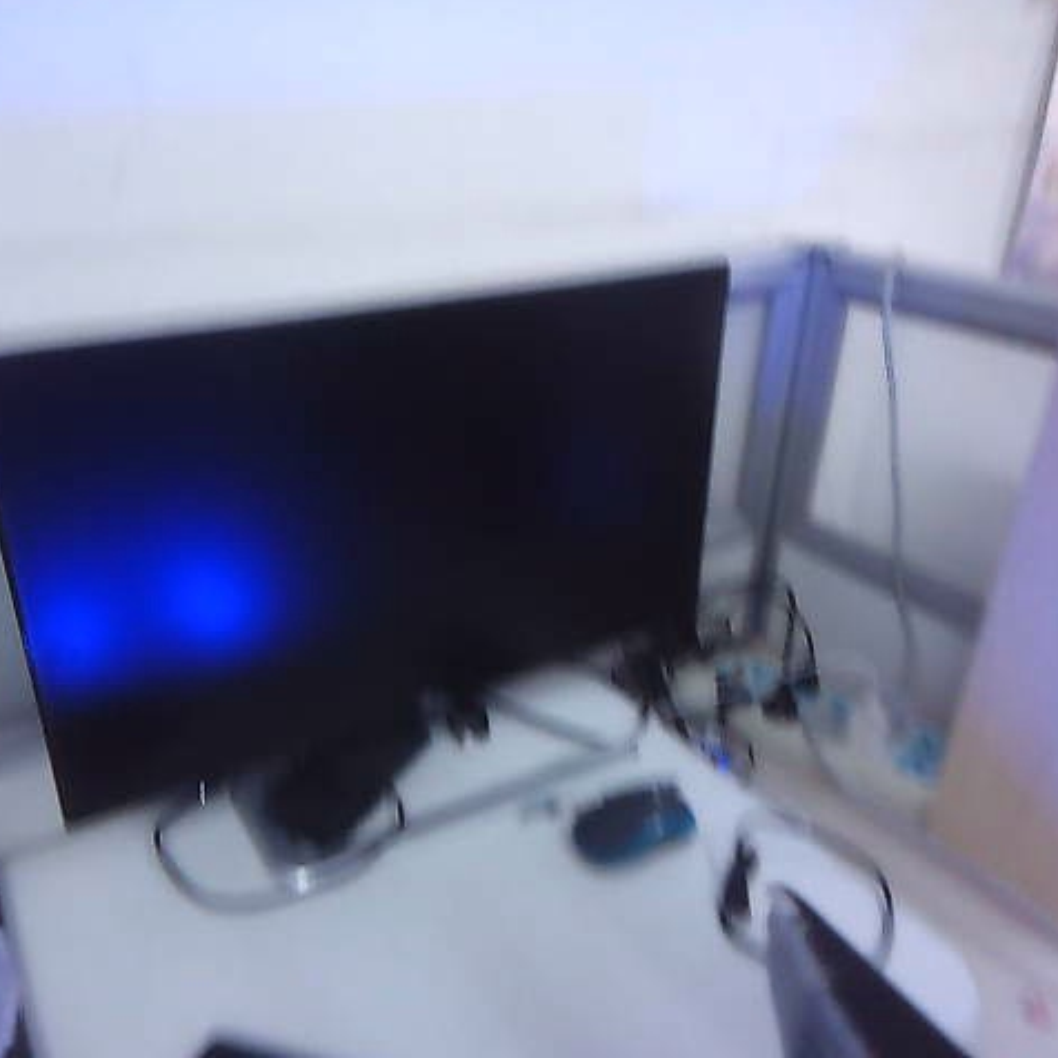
### Which way should the camera pan to bring the monitor to the centre of the view, left or right?
left

### Between the monitor and the image centre, which has the larger pixel x-coordinate, the centre or the object?
the centre

